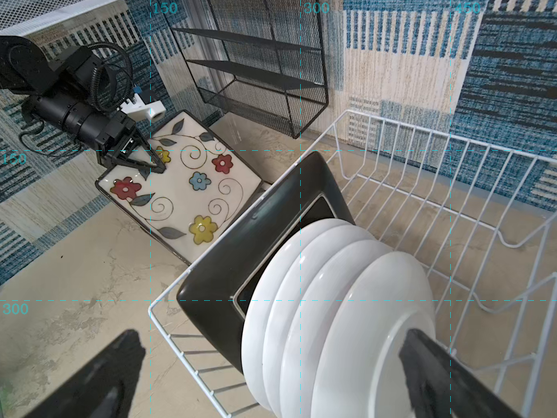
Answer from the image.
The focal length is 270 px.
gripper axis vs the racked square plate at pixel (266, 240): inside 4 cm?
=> No
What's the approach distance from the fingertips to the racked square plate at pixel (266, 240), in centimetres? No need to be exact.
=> 15 cm
